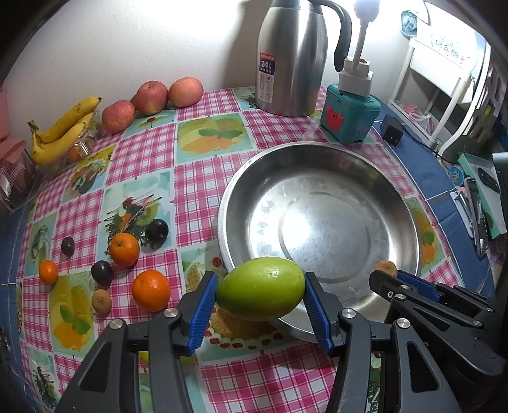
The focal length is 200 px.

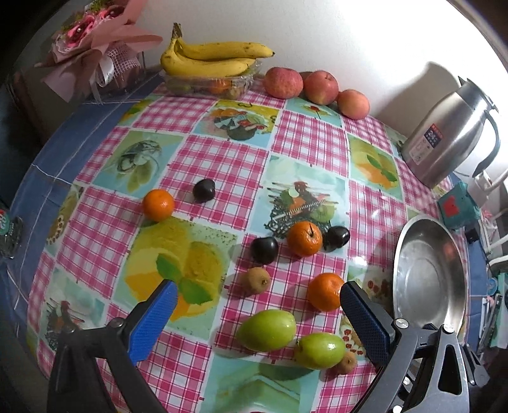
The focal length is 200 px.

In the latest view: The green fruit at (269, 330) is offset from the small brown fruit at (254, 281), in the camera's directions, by 1.2 cm right, 3.6 cm down and 2.7 cm back.
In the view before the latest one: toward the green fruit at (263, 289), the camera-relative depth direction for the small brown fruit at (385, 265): closer
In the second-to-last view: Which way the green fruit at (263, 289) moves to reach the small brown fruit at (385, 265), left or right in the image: right.
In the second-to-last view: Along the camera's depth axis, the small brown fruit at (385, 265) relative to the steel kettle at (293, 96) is closer.
